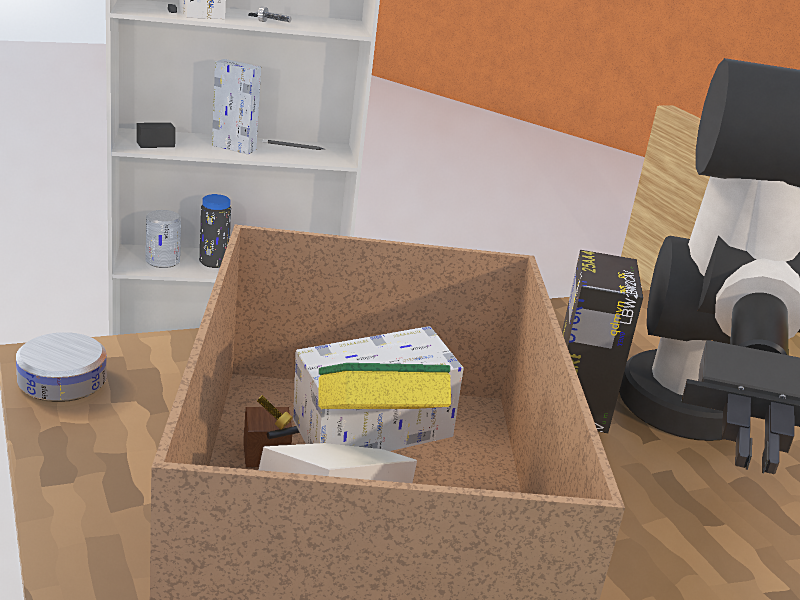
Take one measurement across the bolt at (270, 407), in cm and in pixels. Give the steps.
Real span ≈ 3.4 cm
Opposite edges: (260, 397), (286, 423)
Span in pixels = √((286 - 260)² + (423 - 397)²) = 37 px
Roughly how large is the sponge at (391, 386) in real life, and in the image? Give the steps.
Real span ≈ 10.1 cm
Opposite edges: (318, 386), (450, 386)
Span in pixels = 450 - 318 = 132 px
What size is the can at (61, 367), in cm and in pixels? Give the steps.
Real span ≈ 8.3 cm
Opposite edges: (16, 367), (106, 367)
Span in pixels = 106 - 16 = 90 px
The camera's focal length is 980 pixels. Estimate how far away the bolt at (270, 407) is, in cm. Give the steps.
Distance = focal length · real span / span in pixels = 980 · 3.4 / 37 = 90.1 cm
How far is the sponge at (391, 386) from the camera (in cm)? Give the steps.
Distance = focal length · real span / span in pixels = 980 · 10.1 / 132 = 75.0 cm
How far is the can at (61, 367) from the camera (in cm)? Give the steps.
Distance = focal length · real span / span in pixels = 980 · 8.3 / 90 = 90.4 cm
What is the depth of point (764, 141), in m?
0.87
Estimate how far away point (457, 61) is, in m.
4.80
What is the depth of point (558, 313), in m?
1.27
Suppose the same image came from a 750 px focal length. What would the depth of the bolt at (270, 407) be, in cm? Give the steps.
Distance = focal length · real span / span in pixels = 750 · 3.4 / 37 = 68.9 cm
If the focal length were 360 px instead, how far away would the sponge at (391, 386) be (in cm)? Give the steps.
Distance = focal length · real span / span in pixels = 360 · 10.1 / 132 = 27.5 cm
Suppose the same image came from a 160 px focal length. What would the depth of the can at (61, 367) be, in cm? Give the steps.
Distance = focal length · real span / span in pixels = 160 · 8.3 / 90 = 14.8 cm
